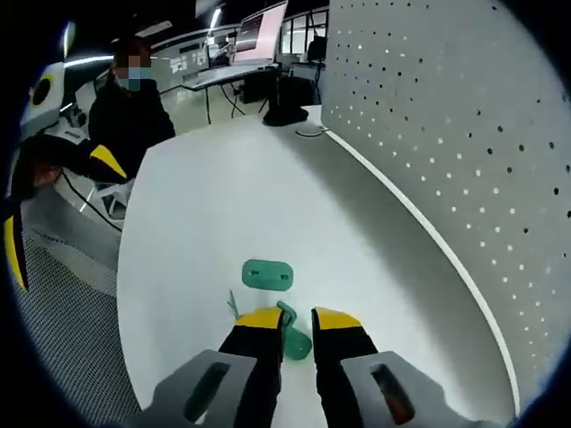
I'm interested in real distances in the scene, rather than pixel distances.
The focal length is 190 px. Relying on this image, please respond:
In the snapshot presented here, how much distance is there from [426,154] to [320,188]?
0.14m

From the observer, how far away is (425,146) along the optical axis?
0.16 metres

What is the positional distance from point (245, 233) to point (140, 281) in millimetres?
135

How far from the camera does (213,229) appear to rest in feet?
0.65

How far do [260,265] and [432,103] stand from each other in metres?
0.23

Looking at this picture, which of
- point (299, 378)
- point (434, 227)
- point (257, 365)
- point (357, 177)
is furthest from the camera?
point (357, 177)

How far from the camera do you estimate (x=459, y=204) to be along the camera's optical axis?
13.4cm

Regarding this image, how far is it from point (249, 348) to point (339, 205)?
0.18m

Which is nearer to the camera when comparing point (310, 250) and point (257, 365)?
point (257, 365)

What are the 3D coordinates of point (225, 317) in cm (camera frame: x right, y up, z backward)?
(-5.1, -8.6, -13.6)

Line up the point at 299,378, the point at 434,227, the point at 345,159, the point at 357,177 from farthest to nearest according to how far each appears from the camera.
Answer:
the point at 345,159
the point at 357,177
the point at 434,227
the point at 299,378

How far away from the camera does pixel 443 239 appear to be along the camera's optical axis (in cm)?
16.3

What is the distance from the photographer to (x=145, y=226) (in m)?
0.20

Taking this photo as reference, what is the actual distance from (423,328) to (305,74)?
2.86 metres

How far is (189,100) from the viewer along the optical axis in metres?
3.49

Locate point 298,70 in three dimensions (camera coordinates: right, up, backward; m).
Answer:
(0.148, 2.083, -2.183)

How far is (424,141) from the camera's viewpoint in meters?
0.16

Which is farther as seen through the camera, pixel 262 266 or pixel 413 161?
pixel 413 161

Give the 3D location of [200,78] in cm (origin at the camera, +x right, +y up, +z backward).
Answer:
(-29.8, 46.1, -47.9)

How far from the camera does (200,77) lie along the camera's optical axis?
0.50 metres

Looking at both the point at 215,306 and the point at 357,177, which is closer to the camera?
the point at 215,306

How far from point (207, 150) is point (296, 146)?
6.42 inches

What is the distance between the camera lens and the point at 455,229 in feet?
0.48
